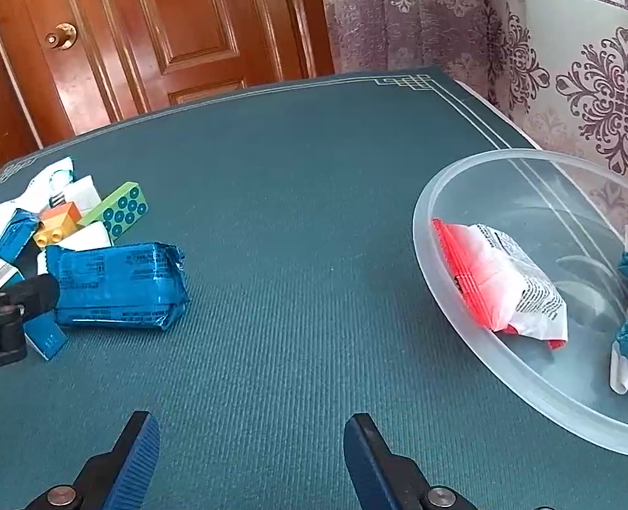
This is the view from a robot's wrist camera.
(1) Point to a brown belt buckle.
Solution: Not in frame.
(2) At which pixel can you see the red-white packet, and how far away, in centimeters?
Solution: (502, 281), 15.0 cm
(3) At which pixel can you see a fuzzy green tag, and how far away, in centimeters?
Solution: Not in view.
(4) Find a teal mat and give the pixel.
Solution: (280, 344)
